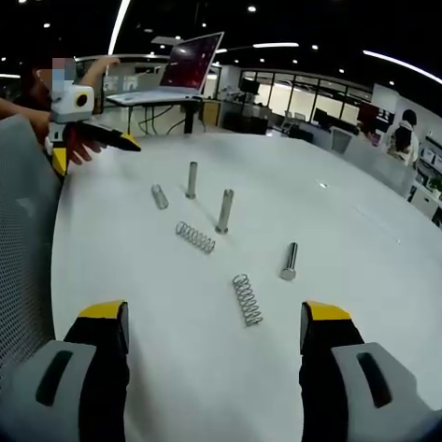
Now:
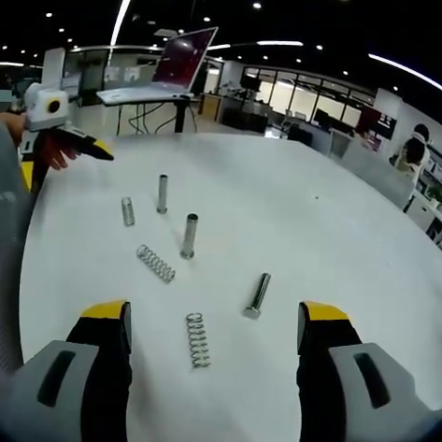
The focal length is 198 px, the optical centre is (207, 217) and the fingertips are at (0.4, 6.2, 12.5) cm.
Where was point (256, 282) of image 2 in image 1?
[287, 250]
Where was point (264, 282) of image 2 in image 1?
[294, 250]
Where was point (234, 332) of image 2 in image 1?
[275, 291]
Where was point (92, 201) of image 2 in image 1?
[119, 191]
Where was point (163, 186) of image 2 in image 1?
[193, 172]
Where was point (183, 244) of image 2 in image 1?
[218, 220]
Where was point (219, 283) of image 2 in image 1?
[254, 252]
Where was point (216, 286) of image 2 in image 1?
[252, 254]
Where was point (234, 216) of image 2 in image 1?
[256, 199]
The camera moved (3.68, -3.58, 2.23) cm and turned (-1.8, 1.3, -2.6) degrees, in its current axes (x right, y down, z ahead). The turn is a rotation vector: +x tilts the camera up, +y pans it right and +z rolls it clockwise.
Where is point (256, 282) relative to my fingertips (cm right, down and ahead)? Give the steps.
Match in image 1: (287, 250)
Lens distortion: small
With the camera's turn undone = (287, 250) rotated by (1.8, -1.3, 2.6) degrees = (280, 247)
Disparity in y = 247 - 282 = -35 px
Pixels from centre = 247 - 217 = 30 px
Depth = (focal length * move down - pixels from centre * move ahead) / disparity = (198 * (-3.58) - 30 * 2.23) / (-35) = (-708.84 - 66.9) / (-35) = -775.74 / (-35) = 22.2 cm
Right of the camera: about 5.9 cm
Down from the camera: about 7.8 cm
From the fingertips = (right, down, depth) - fingertips = (5.9, 7.8, 22.2) - (0.4, 6.2, 12.5) = (5.5, 1.6, 9.7) cm
Between the fingers? no
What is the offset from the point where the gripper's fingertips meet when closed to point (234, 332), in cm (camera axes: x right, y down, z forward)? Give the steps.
Match in image 1: (275, 291)
Lens distortion: too large to triangulate
Estimated depth: about 16.5 cm
Right of the camera: about 2.5 cm
Down from the camera: about 11.0 cm
From the fingertips = (right, down, depth) - fingertips = (2.5, 11.0, 16.5) - (0.4, 6.2, 12.5) = (2.1, 4.8, 4.0) cm
Between the fingers? no
